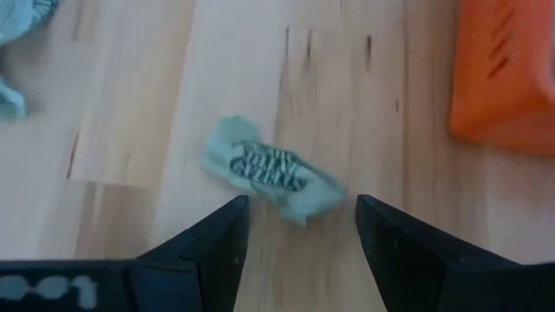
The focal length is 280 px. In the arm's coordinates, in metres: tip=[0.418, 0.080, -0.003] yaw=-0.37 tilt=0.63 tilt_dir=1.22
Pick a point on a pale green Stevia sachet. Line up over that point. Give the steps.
Pale green Stevia sachet: at (270, 180)
Where the gripper would land: (305, 207)
Gap right in the picture: about -0.013 m
Gap up in the picture: about 0.010 m
Picture right, in the arm's axes = (cos(yaw), sin(yaw)) = (cos(-0.37), sin(-0.37)) = (0.932, -0.362)
Picture up, in the arm's axes = (-sin(yaw), cos(yaw)) = (0.362, 0.932)
Move = gap right * picture right + gap up * picture up = -0.013 * (0.932, -0.362) + 0.010 * (0.362, 0.932) = (-0.008, 0.014) m
Target = tip + move = (0.418, 0.080) + (-0.008, 0.014) = (0.410, 0.094) m
Distance to move = sqrt((-0.008)^2 + 0.014^2) = 0.016 m
Lined up before the move (within 0.02 m)? 0.016 < 0.02, so yes
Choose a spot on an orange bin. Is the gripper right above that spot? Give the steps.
Orange bin: at (508, 78)
Where the gripper would land: (305, 207)
Gap right in the picture: about 0.053 m
Gap up in the picture: about 0.030 m
Picture right, in the arm's axes = (cos(yaw), sin(yaw)) = (cos(-0.37), sin(-0.37)) = (0.932, -0.362)
Picture up, in the arm's axes = (-sin(yaw), cos(yaw)) = (0.362, 0.932)
Move = gap right * picture right + gap up * picture up = 0.053 * (0.932, -0.362) + 0.030 * (0.362, 0.932) = (0.060, 0.009) m
Target = tip + move = (0.418, 0.080) + (0.060, 0.009) = (0.478, 0.089) m
Distance to move = sqrt(0.060^2 + 0.009^2) = 0.061 m
Lined up (within 0.02 m)? 0.061 >= 0.02, so no
